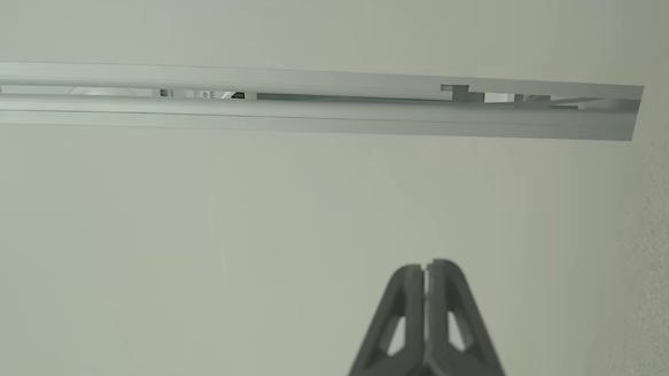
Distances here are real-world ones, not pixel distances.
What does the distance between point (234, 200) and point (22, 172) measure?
0.870 feet

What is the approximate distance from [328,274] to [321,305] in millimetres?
55

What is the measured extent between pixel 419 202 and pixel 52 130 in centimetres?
45.0

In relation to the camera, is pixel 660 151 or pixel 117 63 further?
pixel 117 63

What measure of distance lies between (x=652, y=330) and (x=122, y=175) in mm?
629

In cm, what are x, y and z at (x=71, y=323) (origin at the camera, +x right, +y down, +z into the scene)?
(-37.0, 19.4, 86.3)

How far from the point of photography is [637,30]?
57.1cm

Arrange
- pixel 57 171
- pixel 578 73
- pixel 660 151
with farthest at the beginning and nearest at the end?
pixel 57 171, pixel 578 73, pixel 660 151

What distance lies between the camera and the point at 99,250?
79.7 cm

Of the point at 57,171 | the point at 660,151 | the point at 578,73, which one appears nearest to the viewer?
the point at 660,151

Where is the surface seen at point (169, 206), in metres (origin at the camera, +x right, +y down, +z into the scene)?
(-0.205, 0.024, 0.749)

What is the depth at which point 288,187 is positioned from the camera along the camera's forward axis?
0.708 metres

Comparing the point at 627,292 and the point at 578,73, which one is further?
the point at 578,73

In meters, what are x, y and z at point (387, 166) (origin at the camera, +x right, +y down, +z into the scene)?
(0.064, -0.026, 0.677)

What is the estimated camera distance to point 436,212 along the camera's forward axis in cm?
69.9

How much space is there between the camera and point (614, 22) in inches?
22.45

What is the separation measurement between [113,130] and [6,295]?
0.324 meters

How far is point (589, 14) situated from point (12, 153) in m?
0.701

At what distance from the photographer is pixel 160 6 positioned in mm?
631

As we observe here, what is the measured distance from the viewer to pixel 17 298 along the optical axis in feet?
2.798

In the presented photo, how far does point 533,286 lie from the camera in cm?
73.4

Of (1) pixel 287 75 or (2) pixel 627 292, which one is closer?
(2) pixel 627 292

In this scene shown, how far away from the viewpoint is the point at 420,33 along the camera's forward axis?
0.605 m
